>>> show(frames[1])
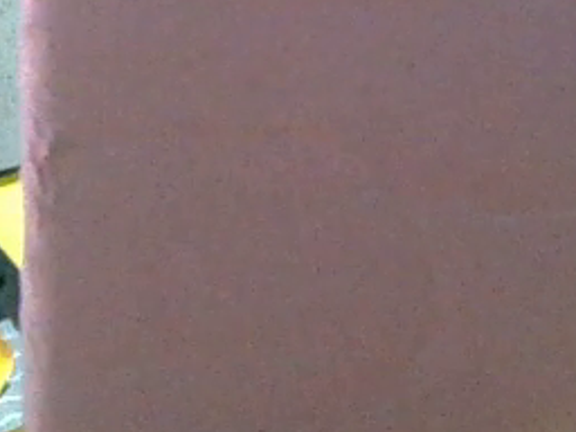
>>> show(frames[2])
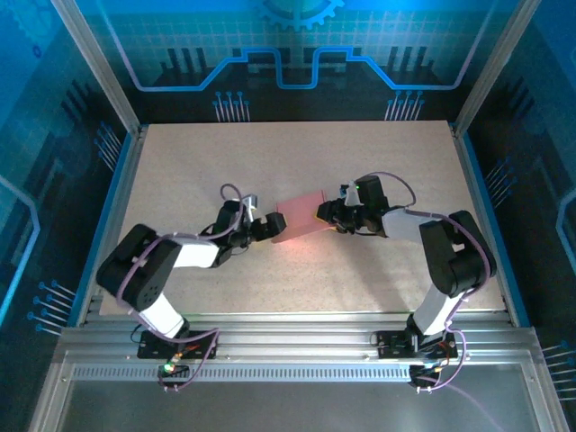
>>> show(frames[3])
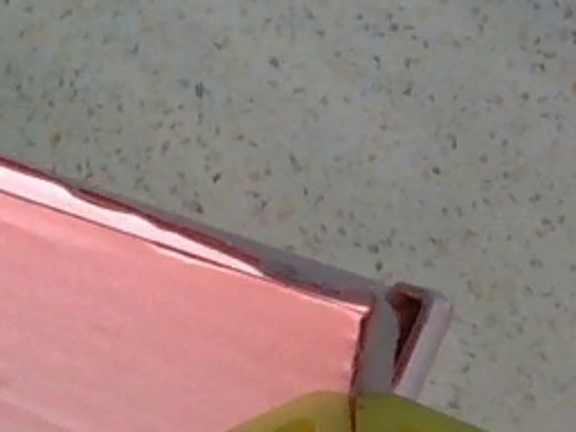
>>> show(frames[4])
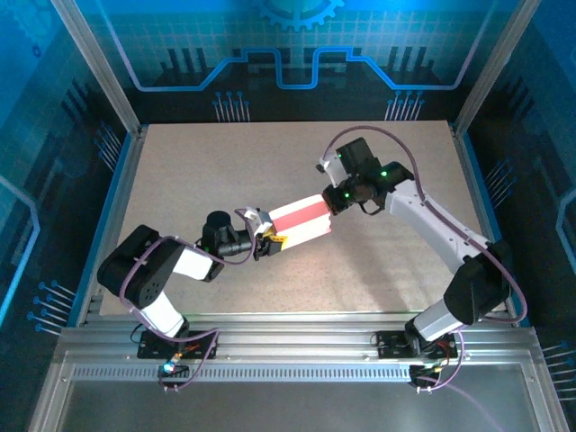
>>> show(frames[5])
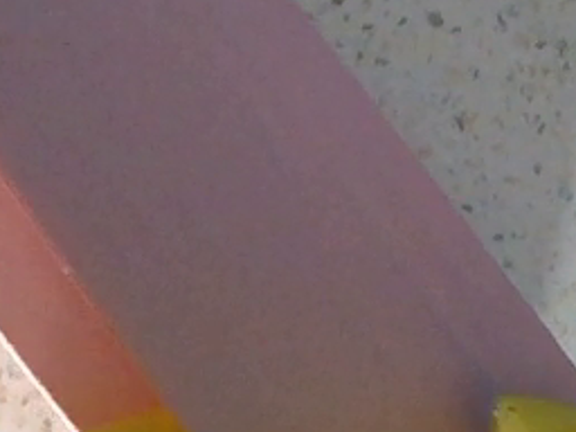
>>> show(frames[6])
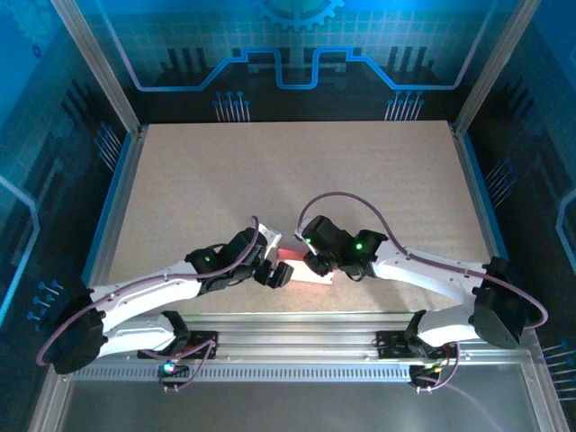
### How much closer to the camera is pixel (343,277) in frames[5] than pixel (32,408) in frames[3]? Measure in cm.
4.3 cm

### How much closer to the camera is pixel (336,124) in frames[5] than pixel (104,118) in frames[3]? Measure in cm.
20.2 cm

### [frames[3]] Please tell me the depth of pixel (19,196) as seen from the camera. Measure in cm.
approximately 11.4 cm

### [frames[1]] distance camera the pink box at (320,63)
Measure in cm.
approximately 5.7 cm

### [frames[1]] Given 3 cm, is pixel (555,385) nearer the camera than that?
no

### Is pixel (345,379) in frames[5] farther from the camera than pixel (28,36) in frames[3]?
no

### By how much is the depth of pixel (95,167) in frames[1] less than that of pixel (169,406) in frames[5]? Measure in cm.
2.4 cm

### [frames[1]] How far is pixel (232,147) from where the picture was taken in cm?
approximately 5.7 cm

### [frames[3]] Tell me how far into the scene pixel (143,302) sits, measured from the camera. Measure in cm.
approximately 11.5 cm

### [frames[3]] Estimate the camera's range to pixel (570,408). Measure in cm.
approximately 27.2 cm

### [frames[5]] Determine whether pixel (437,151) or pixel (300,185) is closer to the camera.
pixel (300,185)

